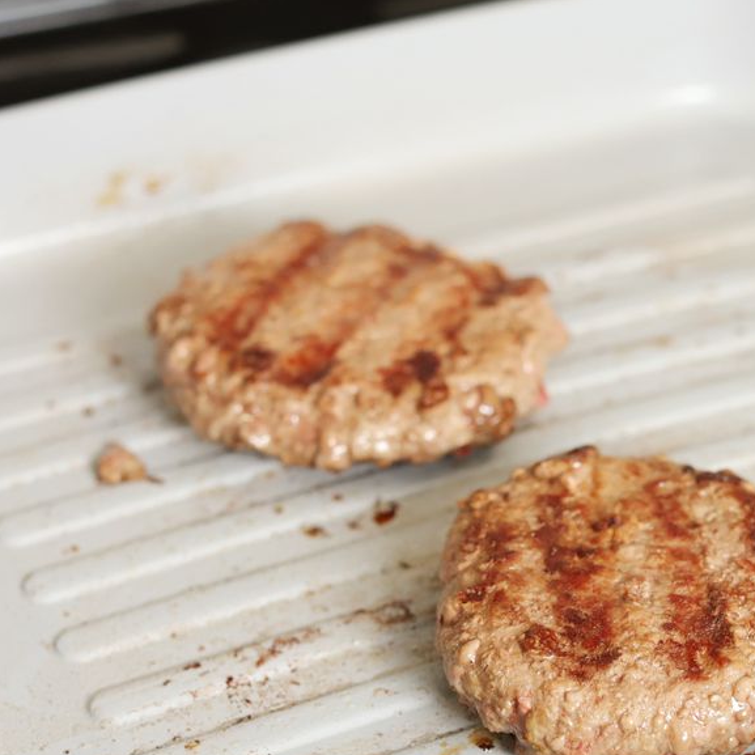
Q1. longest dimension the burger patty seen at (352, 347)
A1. 8.8 centimeters.

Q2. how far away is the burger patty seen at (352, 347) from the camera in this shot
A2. 64.3 centimeters.

